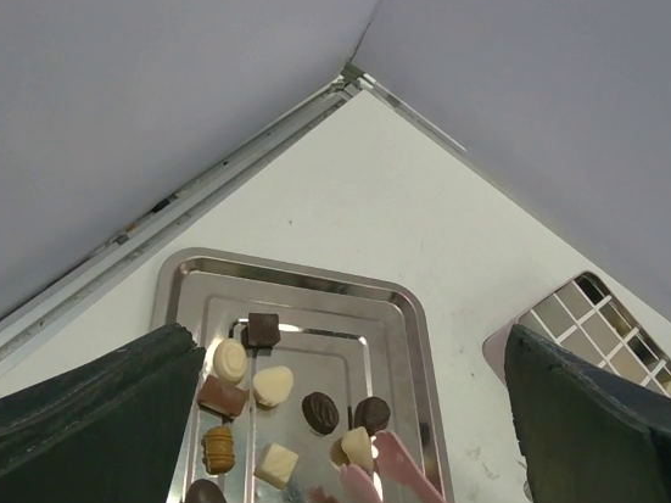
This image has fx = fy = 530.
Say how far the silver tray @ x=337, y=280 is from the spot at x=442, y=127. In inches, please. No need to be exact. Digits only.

14

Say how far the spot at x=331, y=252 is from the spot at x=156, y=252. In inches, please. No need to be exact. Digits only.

7

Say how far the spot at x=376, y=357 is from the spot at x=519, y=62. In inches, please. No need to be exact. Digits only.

17

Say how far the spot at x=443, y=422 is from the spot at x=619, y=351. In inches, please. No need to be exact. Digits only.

9

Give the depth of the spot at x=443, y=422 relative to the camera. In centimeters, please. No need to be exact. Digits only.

48

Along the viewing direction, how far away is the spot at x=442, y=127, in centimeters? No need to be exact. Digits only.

78

